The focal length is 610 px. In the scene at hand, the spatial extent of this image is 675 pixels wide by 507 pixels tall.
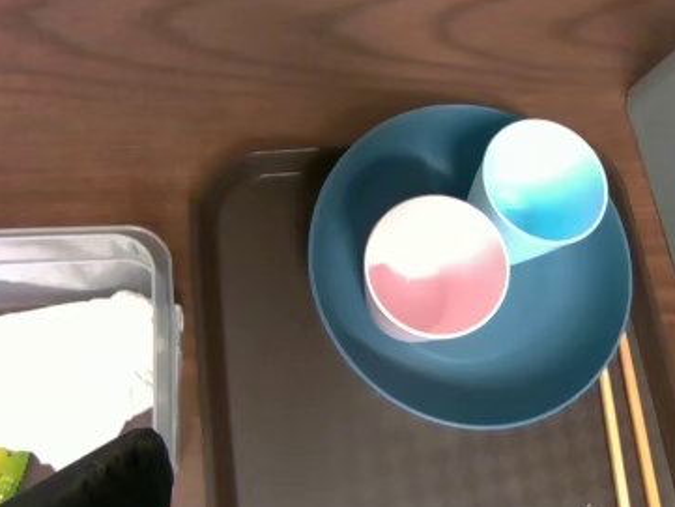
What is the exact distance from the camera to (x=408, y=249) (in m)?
0.336

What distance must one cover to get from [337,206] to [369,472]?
0.520 feet

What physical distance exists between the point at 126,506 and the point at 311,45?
401 mm

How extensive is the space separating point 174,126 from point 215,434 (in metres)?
0.198

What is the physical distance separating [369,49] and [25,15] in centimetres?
22.7

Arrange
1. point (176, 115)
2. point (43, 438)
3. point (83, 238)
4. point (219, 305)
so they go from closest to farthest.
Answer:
point (83, 238)
point (43, 438)
point (219, 305)
point (176, 115)

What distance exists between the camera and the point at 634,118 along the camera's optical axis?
44.4 centimetres

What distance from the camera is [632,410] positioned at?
37.8 centimetres

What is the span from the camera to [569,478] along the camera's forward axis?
36.8 cm

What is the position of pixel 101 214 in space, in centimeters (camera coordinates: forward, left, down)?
(39.9, 14.1, -2.4)

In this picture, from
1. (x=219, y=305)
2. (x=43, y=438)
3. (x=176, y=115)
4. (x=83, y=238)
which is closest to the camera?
(x=83, y=238)

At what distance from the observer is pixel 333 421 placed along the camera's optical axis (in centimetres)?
36.9

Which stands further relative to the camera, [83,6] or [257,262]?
[83,6]

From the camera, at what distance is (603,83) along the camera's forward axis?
1.509 ft

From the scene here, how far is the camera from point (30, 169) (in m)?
0.403

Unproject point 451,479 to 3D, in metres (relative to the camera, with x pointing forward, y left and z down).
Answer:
(0.364, -0.069, 0.137)

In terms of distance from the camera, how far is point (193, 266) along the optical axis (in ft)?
1.265

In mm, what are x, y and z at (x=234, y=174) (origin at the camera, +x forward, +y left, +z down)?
(408, 64, -51)

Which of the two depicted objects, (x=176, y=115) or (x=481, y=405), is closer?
(x=481, y=405)

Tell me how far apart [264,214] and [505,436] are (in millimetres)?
209

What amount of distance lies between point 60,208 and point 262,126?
132mm

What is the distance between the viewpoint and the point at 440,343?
38.4 centimetres

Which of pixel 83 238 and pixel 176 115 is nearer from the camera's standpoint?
pixel 83 238
